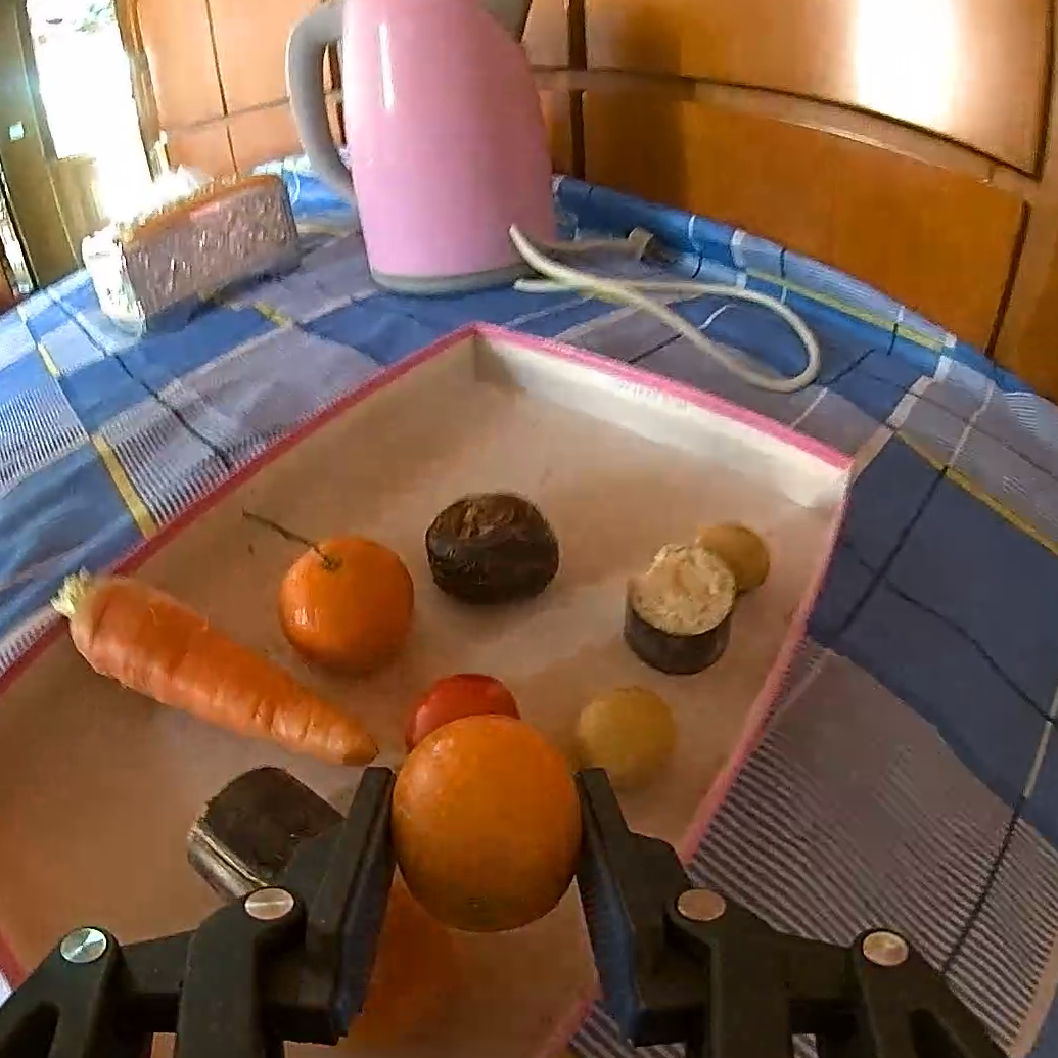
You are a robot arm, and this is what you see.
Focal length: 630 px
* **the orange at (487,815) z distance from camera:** 96 millimetres.
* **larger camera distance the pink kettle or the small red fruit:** The pink kettle.
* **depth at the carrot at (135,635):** 158 millimetres.
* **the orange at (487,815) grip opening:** 31 millimetres.
